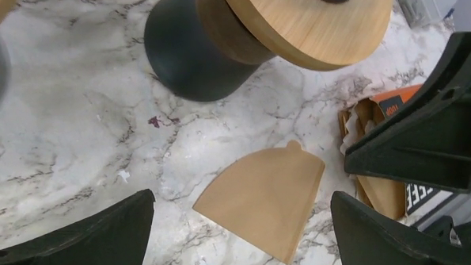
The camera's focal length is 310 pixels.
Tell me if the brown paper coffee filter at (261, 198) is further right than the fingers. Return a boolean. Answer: true
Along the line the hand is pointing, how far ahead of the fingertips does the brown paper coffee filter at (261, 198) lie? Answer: The brown paper coffee filter at (261, 198) is 3.1 inches ahead.
